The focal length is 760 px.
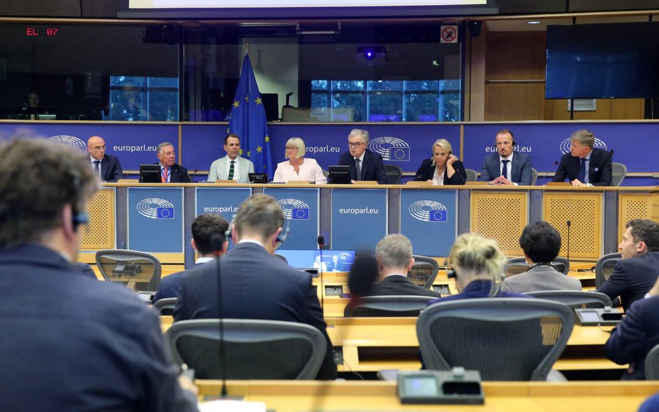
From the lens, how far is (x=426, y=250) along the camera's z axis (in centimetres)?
753

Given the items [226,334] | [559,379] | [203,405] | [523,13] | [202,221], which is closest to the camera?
[203,405]

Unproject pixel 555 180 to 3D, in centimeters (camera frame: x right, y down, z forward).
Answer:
(244, -28, 815)

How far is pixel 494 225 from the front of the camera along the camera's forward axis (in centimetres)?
746

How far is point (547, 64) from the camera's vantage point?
1023cm

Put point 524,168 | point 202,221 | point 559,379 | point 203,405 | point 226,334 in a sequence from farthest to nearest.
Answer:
1. point 524,168
2. point 202,221
3. point 559,379
4. point 226,334
5. point 203,405

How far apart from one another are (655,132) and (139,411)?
31.5ft

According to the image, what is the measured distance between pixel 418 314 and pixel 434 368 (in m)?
0.97

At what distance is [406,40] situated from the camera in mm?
11078

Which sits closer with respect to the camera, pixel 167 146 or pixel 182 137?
pixel 167 146

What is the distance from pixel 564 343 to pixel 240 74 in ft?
28.4

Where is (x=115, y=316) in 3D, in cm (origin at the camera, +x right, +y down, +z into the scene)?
(-36, 18, 126)

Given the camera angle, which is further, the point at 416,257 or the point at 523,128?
the point at 523,128

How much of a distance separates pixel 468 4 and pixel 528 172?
248 cm

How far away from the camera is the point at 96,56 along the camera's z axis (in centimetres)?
1155

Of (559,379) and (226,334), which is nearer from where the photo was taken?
(226,334)

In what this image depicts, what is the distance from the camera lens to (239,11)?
32.1 ft

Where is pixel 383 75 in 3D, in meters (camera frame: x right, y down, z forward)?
(0.80, -1.95, 11.26)

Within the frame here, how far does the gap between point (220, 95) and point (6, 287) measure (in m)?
10.1

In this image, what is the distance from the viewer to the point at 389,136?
34.0ft

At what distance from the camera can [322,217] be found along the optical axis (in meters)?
7.60

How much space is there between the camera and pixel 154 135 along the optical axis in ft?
34.2

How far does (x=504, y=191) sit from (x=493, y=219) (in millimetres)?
298
